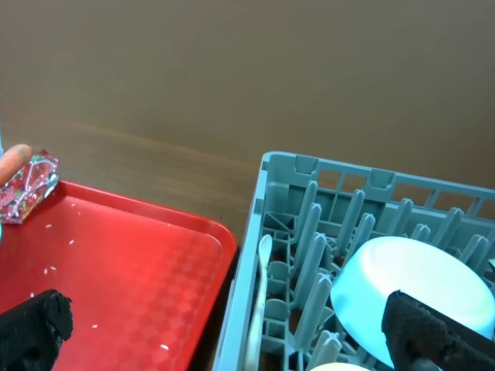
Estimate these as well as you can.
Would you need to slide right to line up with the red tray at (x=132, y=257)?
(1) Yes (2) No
(2) No
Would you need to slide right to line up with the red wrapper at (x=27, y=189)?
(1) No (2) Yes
(1) No
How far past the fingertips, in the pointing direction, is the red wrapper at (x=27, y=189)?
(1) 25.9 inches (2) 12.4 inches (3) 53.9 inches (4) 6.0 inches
(2) 12.4 inches
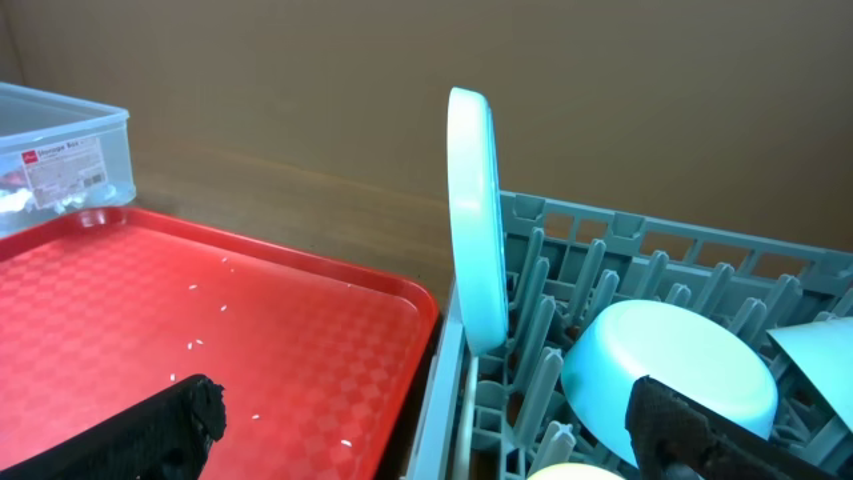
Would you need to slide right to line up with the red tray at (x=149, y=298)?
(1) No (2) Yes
(1) No
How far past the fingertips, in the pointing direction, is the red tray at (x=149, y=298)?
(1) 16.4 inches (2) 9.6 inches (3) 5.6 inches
(2) 9.6 inches
